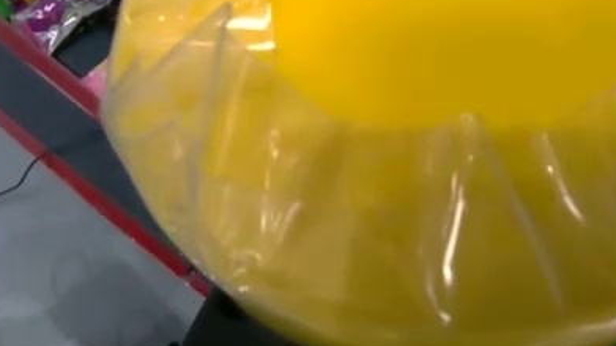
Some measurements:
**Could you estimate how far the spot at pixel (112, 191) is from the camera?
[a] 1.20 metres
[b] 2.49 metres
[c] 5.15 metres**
a

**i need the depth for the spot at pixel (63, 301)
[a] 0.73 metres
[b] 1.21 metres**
b

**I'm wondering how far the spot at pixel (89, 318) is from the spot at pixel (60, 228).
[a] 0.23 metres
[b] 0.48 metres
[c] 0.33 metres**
a

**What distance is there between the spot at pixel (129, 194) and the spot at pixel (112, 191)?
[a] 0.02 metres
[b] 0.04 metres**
b

